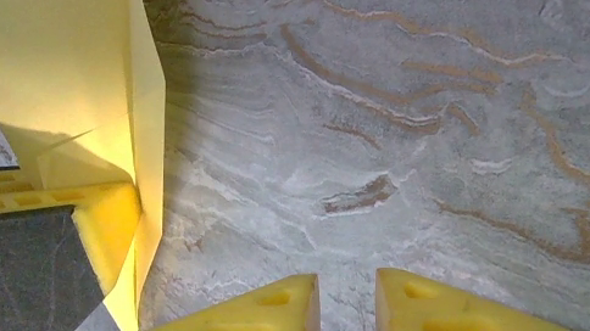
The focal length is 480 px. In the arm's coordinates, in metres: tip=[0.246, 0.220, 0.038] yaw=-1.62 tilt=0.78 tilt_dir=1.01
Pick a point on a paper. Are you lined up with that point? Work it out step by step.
Paper: pixel (53, 44)
Spot straight below the gripper: (414, 257)
Offset right in the picture ≈ -0.116 m
Offset up in the picture ≈ 0.055 m
Picture right, in the arm's axes = (cos(yaw), sin(yaw)) = (cos(-1.62), sin(-1.62)) = (-0.049, -0.999)
Picture up, in the arm's axes = (-sin(yaw), cos(yaw)) = (0.999, -0.049)
Move = offset right * picture right + offset up * picture up = -0.116 * (-0.049, -0.999) + 0.055 * (0.999, -0.049) = (0.061, 0.113) m
New position = tip + move = (0.246, 0.220) + (0.061, 0.113) = (0.307, 0.333) m
Length of the move = sqrt(0.061^2 + 0.113^2) = 0.128 m
Lined up (within 0.02 m)? 0.128 >= 0.02, so no
